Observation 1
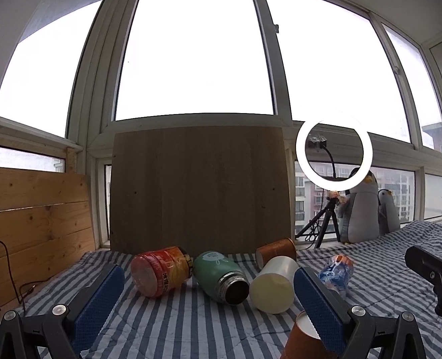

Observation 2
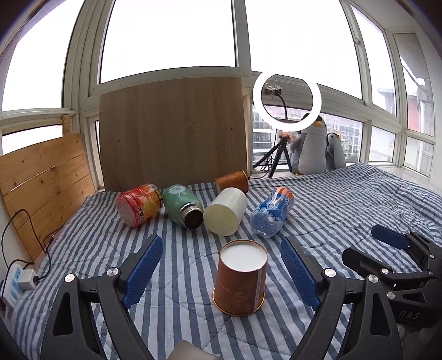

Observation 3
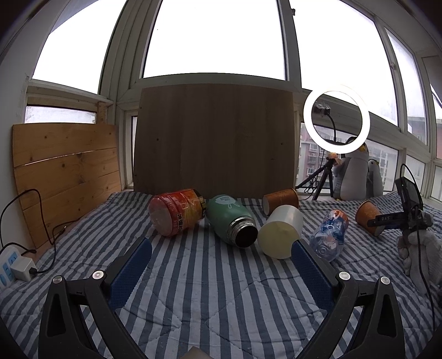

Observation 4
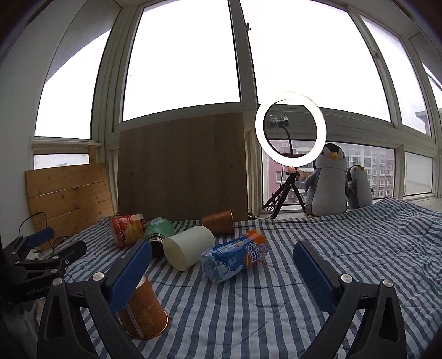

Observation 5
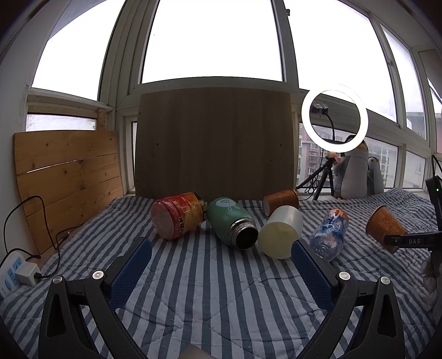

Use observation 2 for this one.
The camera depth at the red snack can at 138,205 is 34.1 cm.
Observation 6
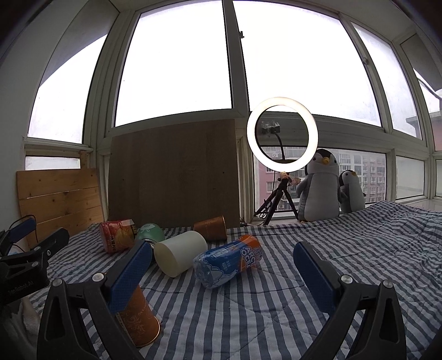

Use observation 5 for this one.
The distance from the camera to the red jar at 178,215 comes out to 30.6 cm.
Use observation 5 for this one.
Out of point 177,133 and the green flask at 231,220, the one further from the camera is point 177,133.
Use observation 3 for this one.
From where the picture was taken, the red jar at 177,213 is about 29.9 cm away.
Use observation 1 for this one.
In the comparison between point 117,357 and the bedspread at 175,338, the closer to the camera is point 117,357.
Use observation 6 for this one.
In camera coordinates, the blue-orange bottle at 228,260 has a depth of 26.4 cm.
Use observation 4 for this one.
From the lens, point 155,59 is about 62.8 cm away.
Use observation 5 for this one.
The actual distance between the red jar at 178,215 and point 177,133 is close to 32.8 cm.
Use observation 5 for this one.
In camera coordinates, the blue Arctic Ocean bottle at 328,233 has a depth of 23.2 cm.
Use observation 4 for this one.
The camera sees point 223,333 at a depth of 16.2 cm.
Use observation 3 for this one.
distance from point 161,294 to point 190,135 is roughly 46.3 cm
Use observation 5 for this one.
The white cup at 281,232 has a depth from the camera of 25.7 cm.
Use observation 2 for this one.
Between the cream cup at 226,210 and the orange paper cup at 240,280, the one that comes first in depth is the orange paper cup.
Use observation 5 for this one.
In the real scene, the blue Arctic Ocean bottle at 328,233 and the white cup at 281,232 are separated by 8.2 cm, point to point.
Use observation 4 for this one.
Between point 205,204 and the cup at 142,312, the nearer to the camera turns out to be the cup at 142,312.
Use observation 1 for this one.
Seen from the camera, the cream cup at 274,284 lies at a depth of 27.1 cm.
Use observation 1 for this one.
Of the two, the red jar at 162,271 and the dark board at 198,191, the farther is the dark board.
